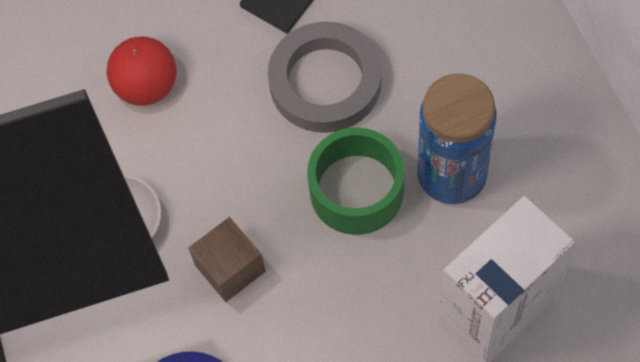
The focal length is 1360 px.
Depth of the cube near <227, 259> from the viewer?
about 1.25 m
Is the jar near <455, 138> less than 2.2 m out from the lens?
yes
Give an estimate of the distance between the spot at <416, 35> and the spot at <378, 206>.
about 0.22 m
How distant is the cube near <227, 259> from the jar near <455, 138>?
about 0.24 m
Find which of the spot at <582, 68> and the spot at <483, 323> lies farther from the camera.
the spot at <582, 68>
How far would I have to move to get from the spot at <313, 179> to the spot at <483, 323> in a straight line?
about 0.23 m
